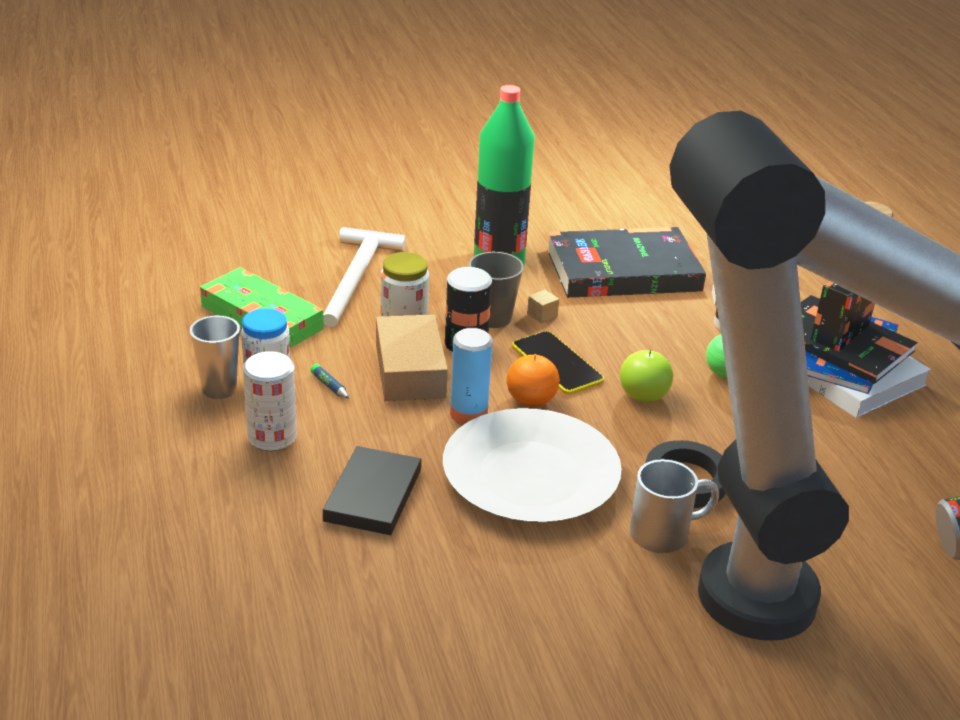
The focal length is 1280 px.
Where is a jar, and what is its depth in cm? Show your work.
Pixel: (404, 285)
Edges: (405, 252), (405, 315)
Size in the image = 315 − 252 = 63 px
Real size ≈ 9.7 cm
Distance from the camera = focal length × real size / size in the image = 1280 × 9.7 / 63 = 197.1 cm
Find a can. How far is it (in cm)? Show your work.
Pixel: (470, 375)
Edges: (468, 421), (473, 328)
Size in the image = √((473 − 468)² + (421 − 328)²) = 93 px
Real size ≈ 13.4 cm
Distance from the camera = focal length × real size / size in the image = 1280 × 13.4 / 93 = 184.4 cm
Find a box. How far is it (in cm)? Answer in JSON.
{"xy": [411, 358], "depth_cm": 182.1}
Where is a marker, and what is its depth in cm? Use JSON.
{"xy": [329, 380], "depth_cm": 182.9}
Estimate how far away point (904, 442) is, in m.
1.798
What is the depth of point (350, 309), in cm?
201.6
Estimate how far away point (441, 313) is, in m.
2.020
